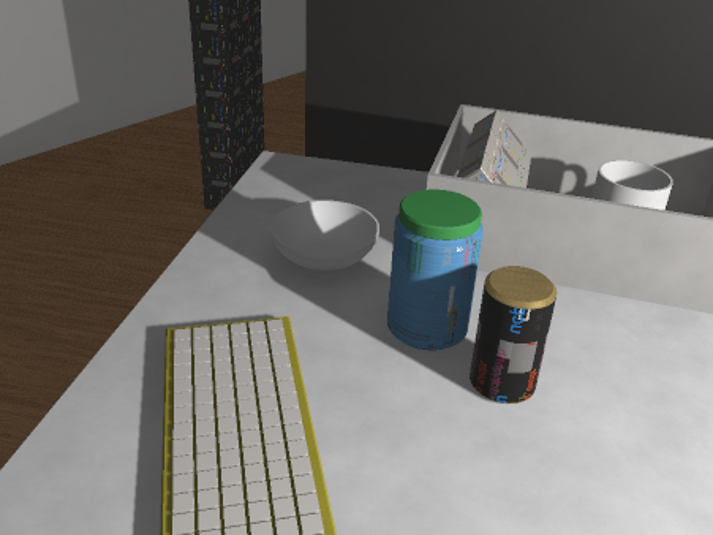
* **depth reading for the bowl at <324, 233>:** 36.4 inches
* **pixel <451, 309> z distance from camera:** 28.1 inches
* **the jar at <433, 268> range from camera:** 26.9 inches
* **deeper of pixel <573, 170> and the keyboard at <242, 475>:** Pixel <573, 170>
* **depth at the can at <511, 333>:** 25.0 inches
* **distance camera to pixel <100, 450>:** 24.4 inches
